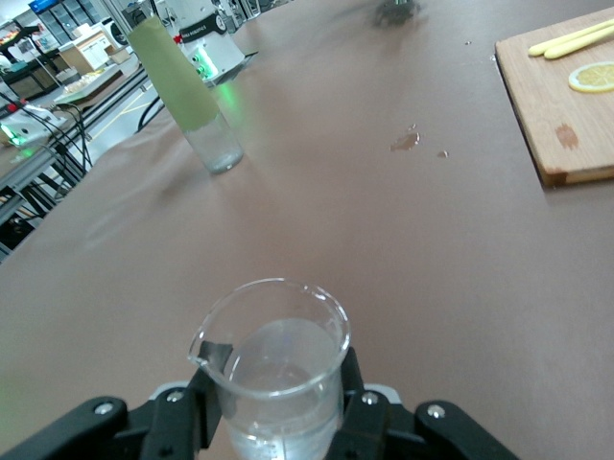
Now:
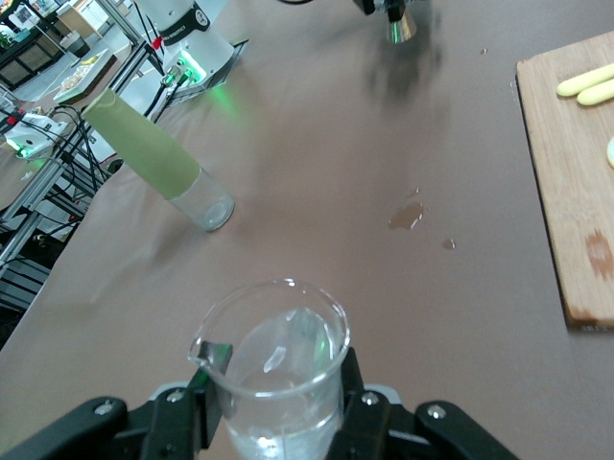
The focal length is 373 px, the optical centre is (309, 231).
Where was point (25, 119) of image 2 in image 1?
[26, 108]
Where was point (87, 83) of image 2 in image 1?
[91, 90]
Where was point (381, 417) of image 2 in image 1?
on the gripper
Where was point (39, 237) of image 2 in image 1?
[17, 220]
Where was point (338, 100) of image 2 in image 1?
[342, 80]
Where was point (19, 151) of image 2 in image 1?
[12, 139]
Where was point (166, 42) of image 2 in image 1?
[185, 40]
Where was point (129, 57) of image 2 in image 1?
[135, 73]
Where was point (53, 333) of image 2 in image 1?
[41, 264]
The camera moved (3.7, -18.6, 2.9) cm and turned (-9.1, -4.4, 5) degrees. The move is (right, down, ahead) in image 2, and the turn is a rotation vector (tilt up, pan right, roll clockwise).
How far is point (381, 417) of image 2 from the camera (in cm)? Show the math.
Same point in image 1: it moves with the camera, so can't triangulate
Depth by eye ≈ 10.5 cm
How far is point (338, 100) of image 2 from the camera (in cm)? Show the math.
Same point in image 1: (342, 80)
Lens distortion: small
Without the rotation = (342, 80) rotated by (9.1, 4.4, -5) degrees = (358, 0)
Disparity in y = 0 - 100 = -100 px
Pixels from centre = 0 - 231 = -231 px
Depth = (focal length · move down - pixels from centre · move ahead) / disparity = (373 · (-18.6) - (-231) · 2.9) / (-100) = (-6937.8 - (-669.9)) / (-100) = -6267.9 / (-100) = 62.7 cm
